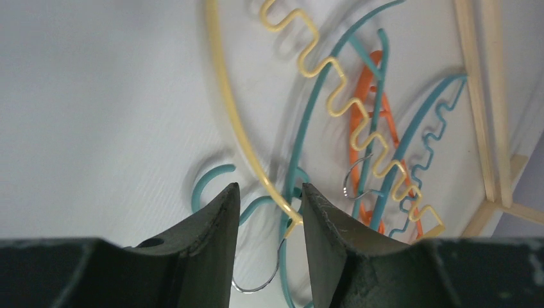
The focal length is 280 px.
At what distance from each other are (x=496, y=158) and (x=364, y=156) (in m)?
0.345

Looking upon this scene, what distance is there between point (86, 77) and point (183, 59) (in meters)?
0.060

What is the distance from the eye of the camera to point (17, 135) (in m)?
0.155

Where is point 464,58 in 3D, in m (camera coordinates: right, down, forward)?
(0.273, -0.138, 0.390)

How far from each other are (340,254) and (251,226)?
0.210 metres

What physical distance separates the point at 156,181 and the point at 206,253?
0.489ft

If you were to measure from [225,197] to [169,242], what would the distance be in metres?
0.045

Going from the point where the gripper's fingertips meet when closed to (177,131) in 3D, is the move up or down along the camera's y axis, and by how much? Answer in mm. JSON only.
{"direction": "up", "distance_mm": 35}

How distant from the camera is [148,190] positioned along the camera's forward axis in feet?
0.664

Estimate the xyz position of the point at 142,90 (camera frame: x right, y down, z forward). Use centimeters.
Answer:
(-8.7, -4.3, 18.3)

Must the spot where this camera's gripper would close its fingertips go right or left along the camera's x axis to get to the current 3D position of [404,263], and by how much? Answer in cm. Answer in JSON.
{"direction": "right", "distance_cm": 2.0}

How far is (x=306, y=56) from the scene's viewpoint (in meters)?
0.246

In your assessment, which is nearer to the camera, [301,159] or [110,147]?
[110,147]

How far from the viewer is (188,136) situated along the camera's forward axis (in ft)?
0.681

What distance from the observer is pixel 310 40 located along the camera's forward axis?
0.801 ft

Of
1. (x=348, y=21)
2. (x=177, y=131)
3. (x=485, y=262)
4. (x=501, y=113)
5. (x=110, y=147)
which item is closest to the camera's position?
(x=485, y=262)

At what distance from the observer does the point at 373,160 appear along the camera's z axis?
33.8 cm

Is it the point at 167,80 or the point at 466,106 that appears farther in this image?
the point at 466,106

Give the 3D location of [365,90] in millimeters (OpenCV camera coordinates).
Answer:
(94, -66, 280)

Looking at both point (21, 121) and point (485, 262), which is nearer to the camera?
point (485, 262)

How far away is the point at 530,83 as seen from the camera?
22.38 inches

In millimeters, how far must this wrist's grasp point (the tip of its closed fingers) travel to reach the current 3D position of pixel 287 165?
119

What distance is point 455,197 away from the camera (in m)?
0.510

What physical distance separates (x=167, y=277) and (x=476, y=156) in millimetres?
615

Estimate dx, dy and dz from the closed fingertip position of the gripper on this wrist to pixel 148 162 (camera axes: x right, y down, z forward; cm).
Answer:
(-8.8, -1.2, 4.8)

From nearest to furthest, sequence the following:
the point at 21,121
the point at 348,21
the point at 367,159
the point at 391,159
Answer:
the point at 21,121 < the point at 348,21 < the point at 367,159 < the point at 391,159

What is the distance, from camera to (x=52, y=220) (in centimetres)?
17.5
